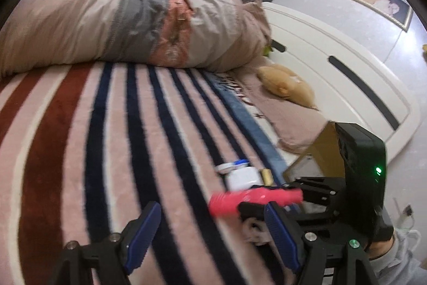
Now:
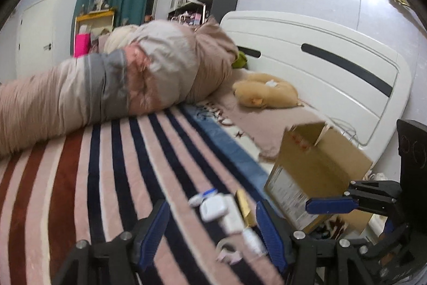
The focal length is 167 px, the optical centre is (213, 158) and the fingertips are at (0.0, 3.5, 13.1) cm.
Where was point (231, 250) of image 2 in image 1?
[259, 230]
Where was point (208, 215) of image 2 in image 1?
[239, 185]
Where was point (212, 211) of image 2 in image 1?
[244, 182]
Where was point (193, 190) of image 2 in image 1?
[219, 157]
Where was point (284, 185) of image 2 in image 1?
[309, 173]
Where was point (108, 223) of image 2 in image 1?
[112, 176]
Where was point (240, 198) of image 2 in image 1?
[265, 177]
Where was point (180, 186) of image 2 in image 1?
[206, 148]
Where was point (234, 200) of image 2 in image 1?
[260, 177]
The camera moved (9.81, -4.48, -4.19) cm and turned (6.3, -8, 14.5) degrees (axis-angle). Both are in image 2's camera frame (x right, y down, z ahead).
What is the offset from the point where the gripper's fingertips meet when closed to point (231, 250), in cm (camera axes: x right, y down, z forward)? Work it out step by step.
Same point in image 1: (259, 230)
Lens distortion: significant, but it mostly cancels in the depth
With the camera's turn undone = (259, 230) rotated by (-6.3, 8, -14.5) degrees = (310, 239)
Disparity in x = 310 - 231 = 79 px
Pixels from centre = 310 - 213 = 97 px
Depth = (focal length · move right - pixels from centre · move ahead) / disparity = (167 · 9.81 - 97 · (-4.19)) / 79 = (1638.27 - (-406.43)) / 79 = 2044.7 / 79 = 25.9 cm
Right of the camera ≈ 3.3 cm
Down from the camera ≈ 15.9 cm
Offset = (right, down, depth) - fingertips = (3.3, 15.9, 25.9) - (0.0, 3.5, 13.1) = (3.3, 12.4, 12.8) cm
Would the fingertips close on that exact spot? no
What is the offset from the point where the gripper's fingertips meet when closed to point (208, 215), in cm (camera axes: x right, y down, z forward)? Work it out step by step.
Same point in image 1: (239, 185)
Lens distortion: small
With the camera's turn undone = (239, 185) rotated by (-6.3, 8, -14.5) degrees = (273, 194)
Disparity in x = 273 - 208 = 65 px
Pixels from centre = 273 - 213 = 60 px
Depth = (focal length · move right - pixels from centre · move ahead) / disparity = (167 · 9.81 - 60 · (-4.19)) / 65 = (1638.27 - (-251.4)) / 65 = 1889.67 / 65 = 29.1 cm
Right of the camera ≈ -0.9 cm
Down from the camera ≈ 10.2 cm
Offset = (right, down, depth) - fingertips = (-0.9, 10.2, 29.1) - (0.0, 3.5, 13.1) = (-0.9, 6.7, 16.0) cm
Would the fingertips close on that exact spot? no
